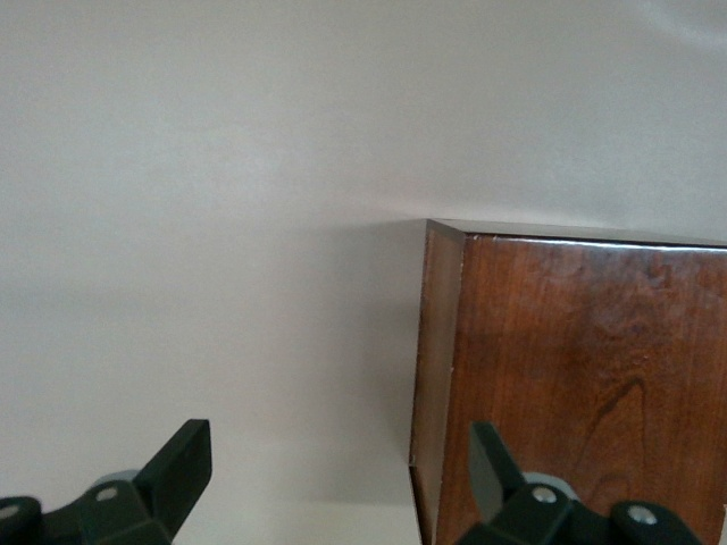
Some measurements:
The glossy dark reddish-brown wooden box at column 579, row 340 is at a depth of 0.363 meters.
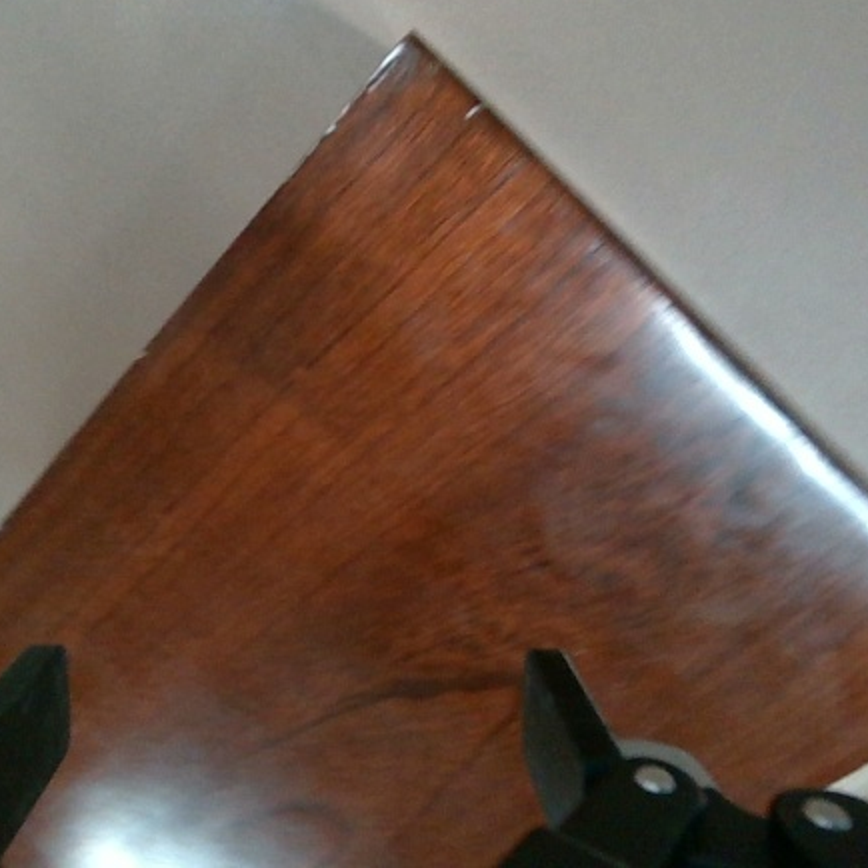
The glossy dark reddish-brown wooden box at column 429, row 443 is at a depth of 0.225 meters.
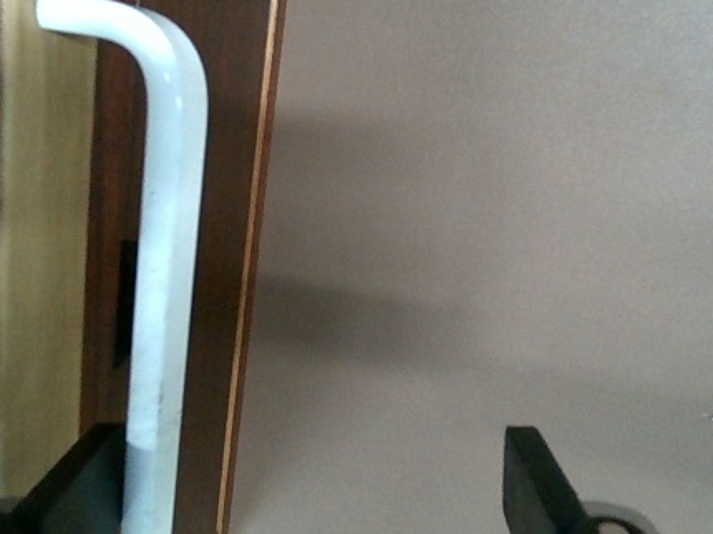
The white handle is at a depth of 0.123 meters.
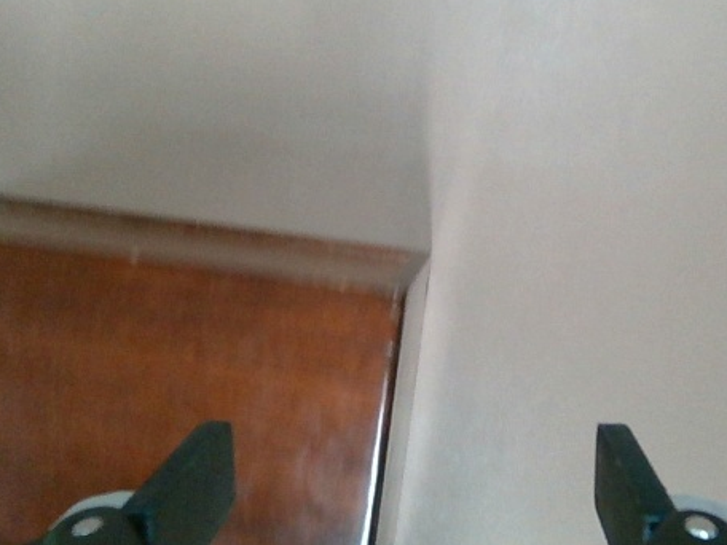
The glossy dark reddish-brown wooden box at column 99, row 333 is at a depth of 0.256 meters.
